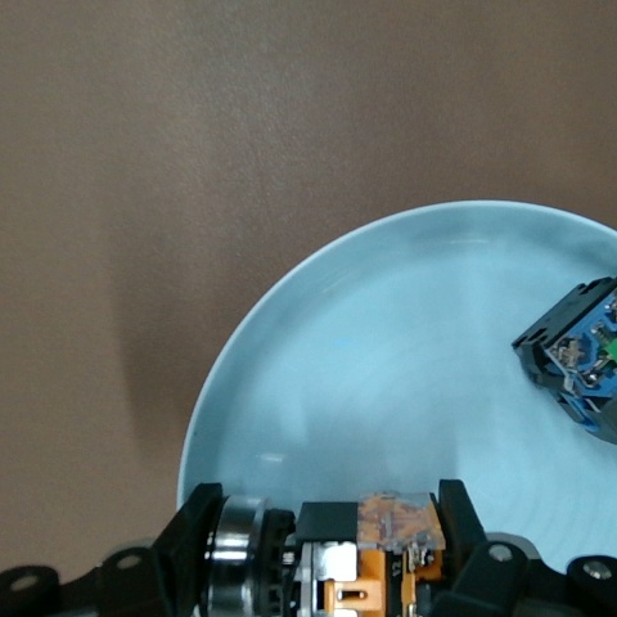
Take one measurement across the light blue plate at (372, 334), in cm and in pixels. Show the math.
Real span ≈ 10.0 cm
Edge pixels: (477, 509), (544, 208)
Apparent span = √((544 - 477)² + (509 - 208)²) = 308 px
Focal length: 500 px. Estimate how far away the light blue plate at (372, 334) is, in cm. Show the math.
Distance from the camera = focal length × real span / apparent span = 500 × 10.0 / 308 = 16.2 cm
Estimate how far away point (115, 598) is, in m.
0.096
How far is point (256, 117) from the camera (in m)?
0.166
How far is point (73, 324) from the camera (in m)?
0.164
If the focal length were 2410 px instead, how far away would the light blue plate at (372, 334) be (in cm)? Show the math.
Distance from the camera = focal length × real span / apparent span = 2410 × 10.0 / 308 = 78.2 cm
